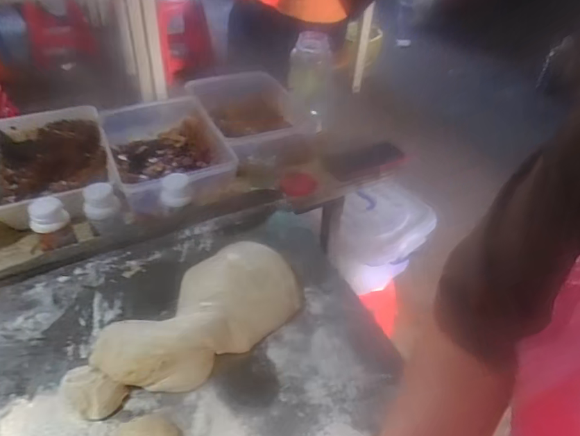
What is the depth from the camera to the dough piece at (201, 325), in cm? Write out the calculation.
Edge pixels: (113, 381), (286, 261)
Real span across the view ≈ 26.8 cm
Apparent span = √((286 - 113)² + (381 - 261)²) = 211 px
Focal length ≈ 460 px
Depth = focal length × real span / apparent span = 460 × 26.8 / 211 = 58.4 cm
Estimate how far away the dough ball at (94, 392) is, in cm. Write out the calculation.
Edge pixels: (62, 377), (118, 409)
Real span across the view ≈ 7.1 cm
Apparent span = √((118 - 62)² + (409 - 377)²) = 64 px
Depth = focal length × real span / apparent span = 460 × 7.1 / 64 = 51.0 cm
